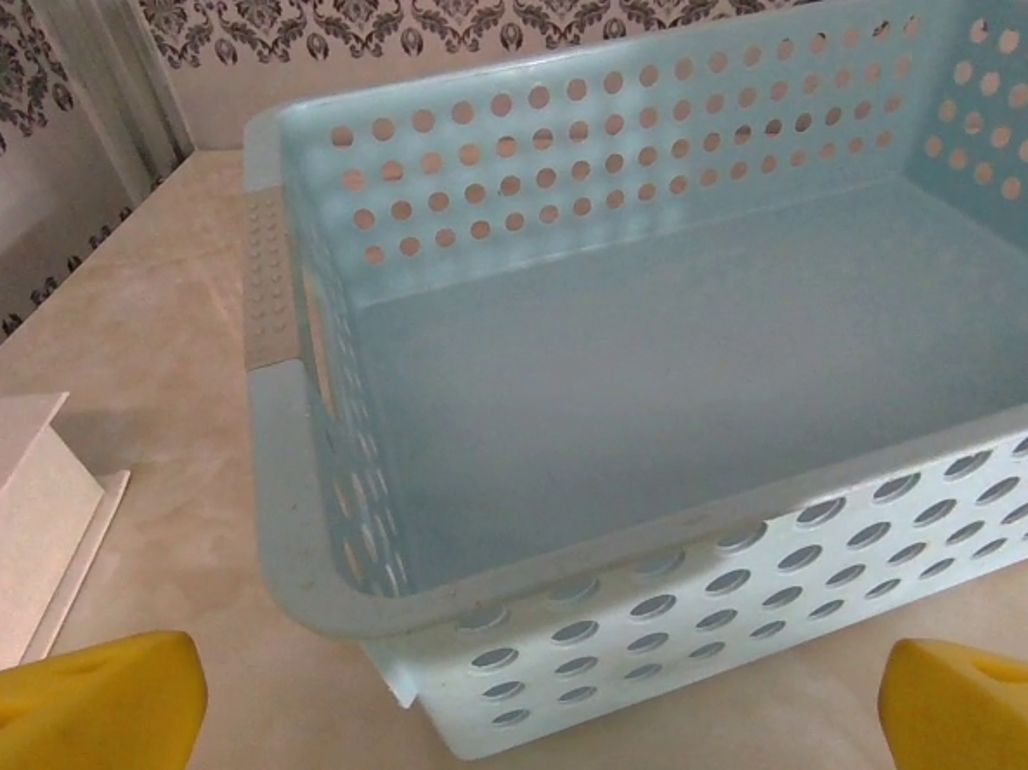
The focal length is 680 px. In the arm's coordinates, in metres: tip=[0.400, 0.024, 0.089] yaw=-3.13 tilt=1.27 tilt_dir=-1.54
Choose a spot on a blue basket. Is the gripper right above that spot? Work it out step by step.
Blue basket: pixel (770, 574)
Spot straight below the gripper: below the picture
Gap right in the picture ≈ 0.041 m
Gap up in the picture ≈ 0.029 m
Picture right, in the arm's axes = (cos(yaw), sin(yaw)) = (cos(-3.13), sin(-3.13)) = (-1.000, -0.012)
Picture up, in the arm's axes = (-sin(yaw), cos(yaw)) = (0.012, -1.000)
Move = gap right * picture right + gap up * picture up = 0.041 * (-1.000, -0.012) + 0.029 * (0.012, -1.000) = (-0.041, -0.029) m
Goal = tip + move = (0.400, 0.024) + (-0.041, -0.029) = (0.359, -0.005) m
Distance to move = sqrt((-0.041)^2 + (-0.029)^2) = 0.050 m
Lined up (within 0.02 m)? 0.050 >= 0.02, so no
